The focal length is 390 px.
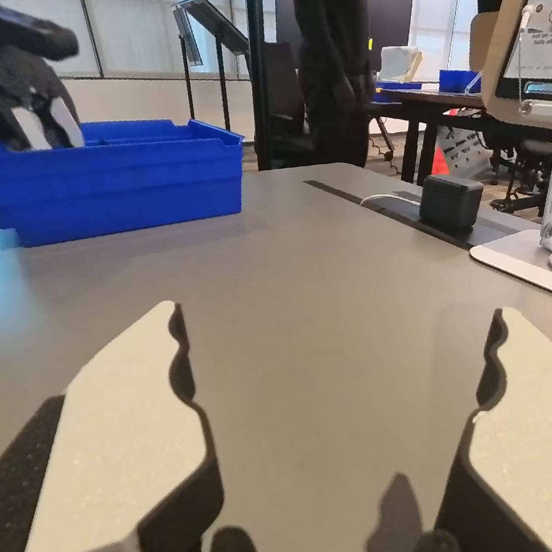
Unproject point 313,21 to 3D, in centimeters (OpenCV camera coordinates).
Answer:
(14.4, -83.9, 145.0)

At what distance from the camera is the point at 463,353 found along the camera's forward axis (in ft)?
0.94

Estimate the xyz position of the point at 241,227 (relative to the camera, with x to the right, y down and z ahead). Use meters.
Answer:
(-0.040, -0.061, 0.558)

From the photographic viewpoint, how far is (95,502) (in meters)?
0.07

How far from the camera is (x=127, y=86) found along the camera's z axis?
16.210 feet

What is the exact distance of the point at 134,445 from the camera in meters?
0.07

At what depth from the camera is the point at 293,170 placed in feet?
2.83

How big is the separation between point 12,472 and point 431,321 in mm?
314

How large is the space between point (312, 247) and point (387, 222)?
145 mm

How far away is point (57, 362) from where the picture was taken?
0.31 metres

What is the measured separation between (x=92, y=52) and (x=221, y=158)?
198.62 inches

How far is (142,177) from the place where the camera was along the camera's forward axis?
20.80 inches

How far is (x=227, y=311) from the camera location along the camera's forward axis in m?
0.36

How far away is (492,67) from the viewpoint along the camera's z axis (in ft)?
1.39

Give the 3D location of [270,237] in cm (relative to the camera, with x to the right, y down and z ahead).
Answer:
(-0.1, -4.6, 52.7)
